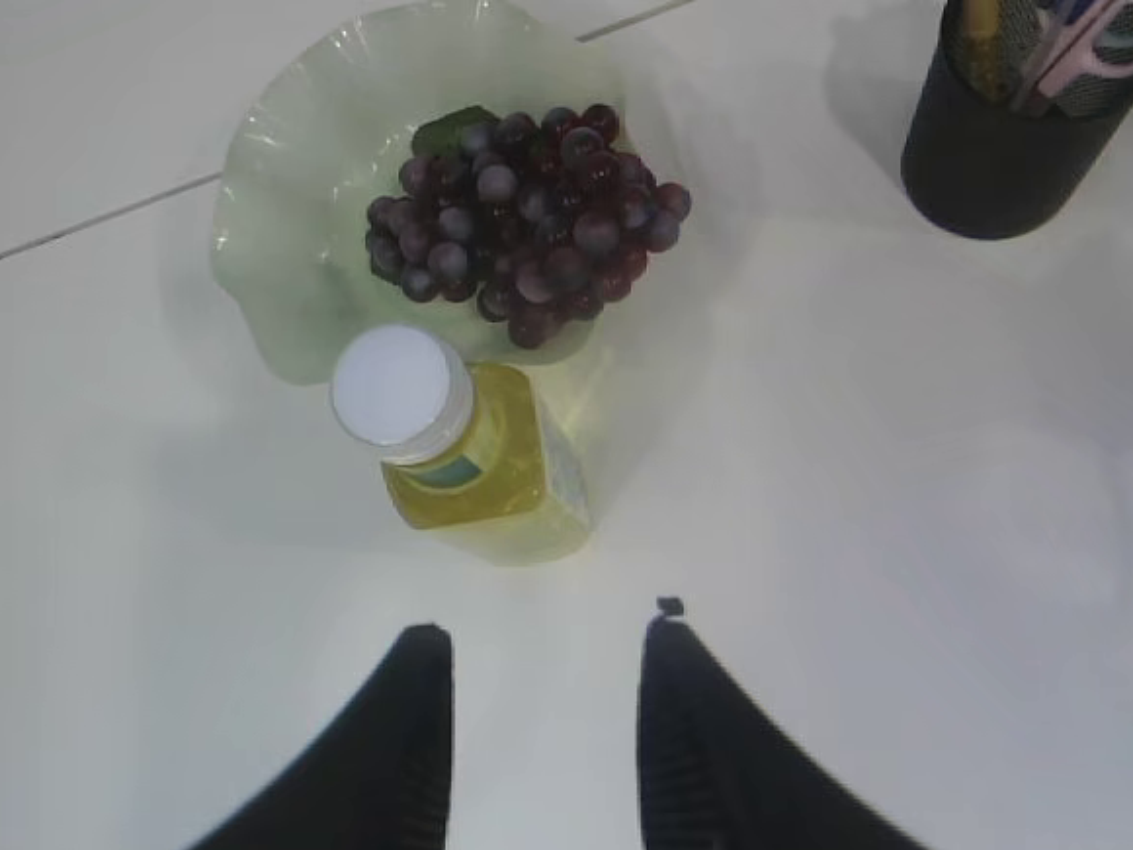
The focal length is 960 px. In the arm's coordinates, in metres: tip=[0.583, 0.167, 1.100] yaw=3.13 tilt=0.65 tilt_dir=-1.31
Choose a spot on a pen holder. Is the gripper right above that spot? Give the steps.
Pen holder: pixel (991, 170)
Spot straight below the gripper: (682, 701)
Gap right in the picture ≈ 0.138 m
Gap up in the picture ≈ 0.218 m
Picture right, in the arm's axes = (cos(yaw), sin(yaw)) = (cos(3.13), sin(3.13)) = (-1.000, 0.012)
Picture up, in the arm's axes = (-sin(yaw), cos(yaw)) = (-0.012, -1.000)
Move = gap right · picture right + gap up · picture up = 0.138 · (-1.000, 0.012) + 0.218 · (-0.012, -1.000) = (-0.141, -0.216) m
Goal = tip + move = (0.583, 0.167) + (-0.141, -0.216) = (0.442, -0.049) m
Distance to move = √((-0.141)² + (-0.216)²) = 0.258 m
Lined up (within 0.02 m)? 0.258 ≥ 0.02, so no
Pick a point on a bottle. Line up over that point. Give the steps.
Bottle: pixel (479, 469)
Spot straight below the gripper: (682, 701)
Gap right in the picture ≈ -0.059 m
Gap up in the picture ≈ 0.077 m
Picture right, in the arm's axes = (cos(yaw), sin(yaw)) = (cos(3.13), sin(3.13)) = (-1.000, 0.012)
Picture up, in the arm's axes = (-sin(yaw), cos(yaw)) = (-0.012, -1.000)
Move = gap right · picture right + gap up · picture up = -0.059 · (-1.000, 0.012) + 0.077 · (-0.012, -1.000) = (0.058, -0.078) m
Goal = tip + move = (0.583, 0.167) + (0.058, -0.078) = (0.641, 0.089) m
Distance to move = √(0.058² + (-0.078)²) = 0.097 m
Lined up before moving (within 0.02 m)? 0.097 ≥ 0.02, so no
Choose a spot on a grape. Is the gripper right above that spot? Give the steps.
Grape: pixel (579, 141)
Spot straight below the gripper: (682, 701)
Gap right in the picture ≈ -0.032 m
Gap up in the picture ≈ 0.234 m
Picture right, in the arm's axes = (cos(yaw), sin(yaw)) = (cos(3.13), sin(3.13)) = (-1.000, 0.012)
Picture up, in the arm's axes = (-sin(yaw), cos(yaw)) = (-0.012, -1.000)
Move = gap right · picture right + gap up · picture up = -0.032 · (-1.000, 0.012) + 0.234 · (-0.012, -1.000) = (0.029, -0.234) m
Goal = tip + move = (0.583, 0.167) + (0.029, -0.234) = (0.612, -0.067) m
Distance to move = √(0.029² + (-0.234)²) = 0.236 m
Lined up (within 0.02 m)? 0.236 ≥ 0.02, so no
